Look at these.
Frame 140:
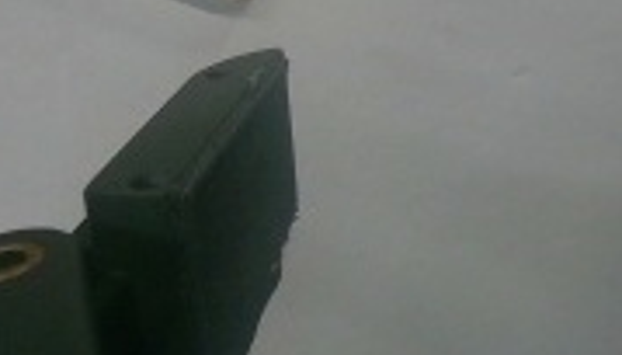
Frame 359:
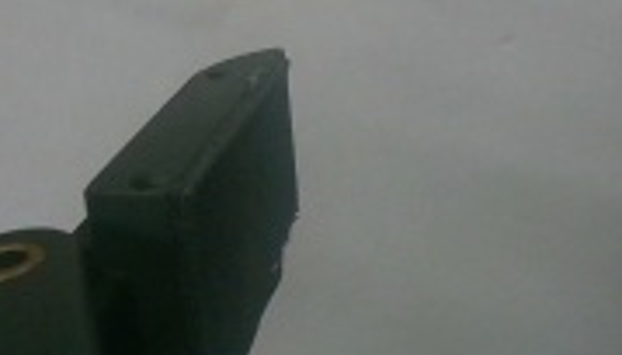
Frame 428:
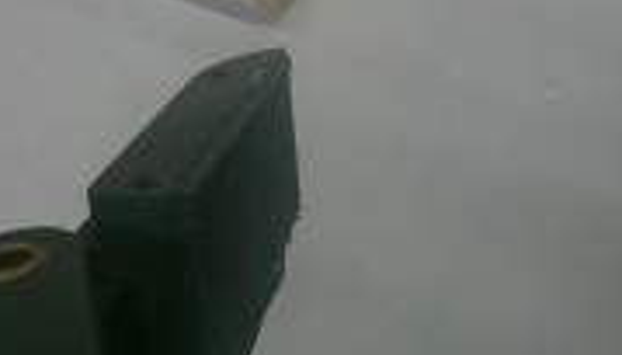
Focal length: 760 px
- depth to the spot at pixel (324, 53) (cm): 15.2
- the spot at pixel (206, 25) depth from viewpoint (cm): 16.2
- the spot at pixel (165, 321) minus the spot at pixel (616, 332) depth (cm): -4.2
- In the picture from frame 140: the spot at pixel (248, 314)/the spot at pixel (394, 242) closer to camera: spot at pixel (248, 314)
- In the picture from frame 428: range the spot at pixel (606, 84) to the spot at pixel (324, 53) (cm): 5.6
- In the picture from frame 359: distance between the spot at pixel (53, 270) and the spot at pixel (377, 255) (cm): 6.9
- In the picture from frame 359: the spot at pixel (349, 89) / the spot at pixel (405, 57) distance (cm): 1.2
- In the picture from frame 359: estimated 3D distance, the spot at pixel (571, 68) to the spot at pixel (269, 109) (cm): 6.9
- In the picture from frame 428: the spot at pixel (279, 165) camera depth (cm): 9.7
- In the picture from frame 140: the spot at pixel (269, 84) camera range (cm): 9.5
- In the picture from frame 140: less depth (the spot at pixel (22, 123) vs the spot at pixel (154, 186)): spot at pixel (154, 186)
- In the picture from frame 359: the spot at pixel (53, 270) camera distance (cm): 7.4
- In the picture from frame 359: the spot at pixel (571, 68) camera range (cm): 13.6
